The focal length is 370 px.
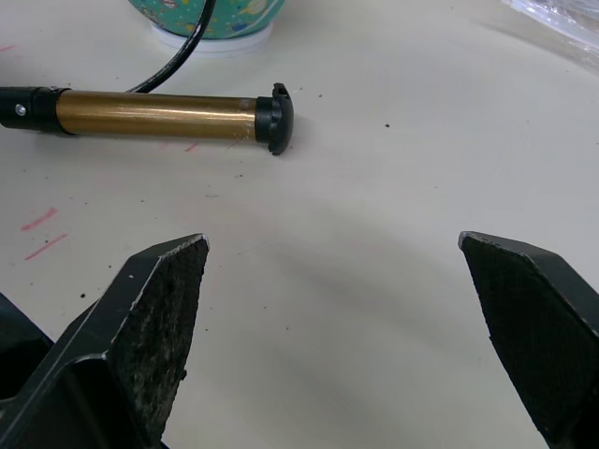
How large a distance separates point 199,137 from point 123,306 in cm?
19.5

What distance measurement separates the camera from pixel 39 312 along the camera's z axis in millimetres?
173

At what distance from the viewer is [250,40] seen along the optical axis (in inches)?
13.36

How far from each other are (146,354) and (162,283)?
1.3cm

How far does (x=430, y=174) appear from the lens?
0.245m

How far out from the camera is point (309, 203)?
0.224 meters

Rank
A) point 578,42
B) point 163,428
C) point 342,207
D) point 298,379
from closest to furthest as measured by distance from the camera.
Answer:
point 163,428 → point 298,379 → point 342,207 → point 578,42

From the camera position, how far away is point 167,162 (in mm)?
242

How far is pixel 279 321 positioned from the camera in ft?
0.564

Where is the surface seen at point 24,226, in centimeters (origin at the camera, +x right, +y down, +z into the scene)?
(-15.4, 0.5, 20.3)

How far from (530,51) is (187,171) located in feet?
1.186

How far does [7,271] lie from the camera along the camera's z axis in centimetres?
18.5

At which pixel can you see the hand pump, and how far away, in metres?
[154,115], 0.232 metres

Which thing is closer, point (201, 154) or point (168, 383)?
point (168, 383)

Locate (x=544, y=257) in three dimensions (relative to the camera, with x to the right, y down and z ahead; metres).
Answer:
(0.050, 0.008, 0.073)

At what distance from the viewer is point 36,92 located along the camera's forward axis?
229 millimetres

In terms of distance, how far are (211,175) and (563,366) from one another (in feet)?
0.685

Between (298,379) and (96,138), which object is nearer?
(298,379)
